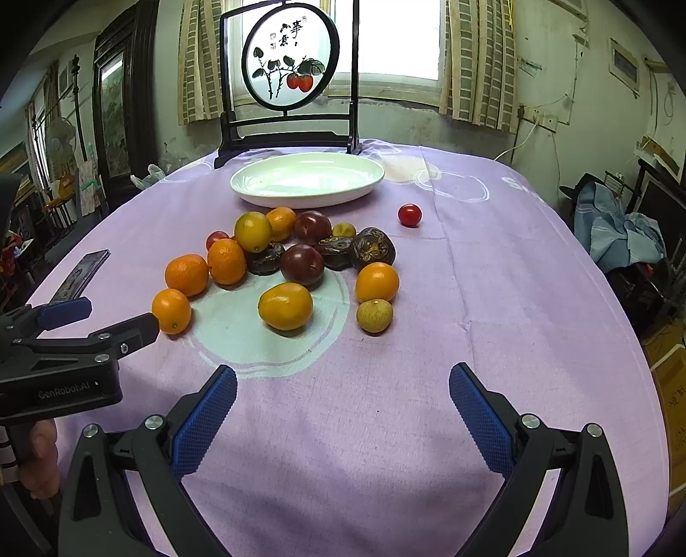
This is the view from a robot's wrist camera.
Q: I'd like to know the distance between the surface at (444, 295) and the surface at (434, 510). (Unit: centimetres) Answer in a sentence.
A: The vector from the surface at (444, 295) to the surface at (434, 510) has a length of 18.2 cm.
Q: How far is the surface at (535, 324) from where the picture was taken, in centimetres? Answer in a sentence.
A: In camera coordinates, the surface at (535, 324) has a depth of 20.2 cm.
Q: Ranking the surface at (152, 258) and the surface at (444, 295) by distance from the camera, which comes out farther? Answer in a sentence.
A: Of the pair the surface at (152, 258) and the surface at (444, 295), the one farther out is the surface at (152, 258).
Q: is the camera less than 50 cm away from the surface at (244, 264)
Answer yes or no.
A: Yes.
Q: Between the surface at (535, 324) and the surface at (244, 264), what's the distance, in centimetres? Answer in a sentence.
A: Between the surface at (535, 324) and the surface at (244, 264), the distance is 28.3 cm.
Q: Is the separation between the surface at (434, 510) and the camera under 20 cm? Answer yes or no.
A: Yes.
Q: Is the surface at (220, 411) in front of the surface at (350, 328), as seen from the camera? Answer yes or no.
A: Yes.
